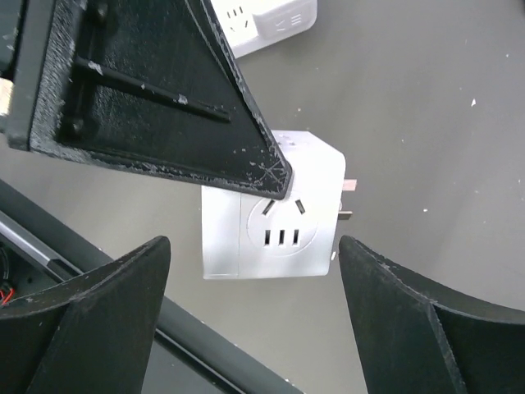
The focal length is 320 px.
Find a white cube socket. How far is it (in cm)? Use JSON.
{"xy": [268, 18], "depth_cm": 25.9}
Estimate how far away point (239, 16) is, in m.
0.30
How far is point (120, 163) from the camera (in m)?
0.09
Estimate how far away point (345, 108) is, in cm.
30.7
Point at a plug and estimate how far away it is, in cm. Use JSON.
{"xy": [256, 237], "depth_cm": 13.6}
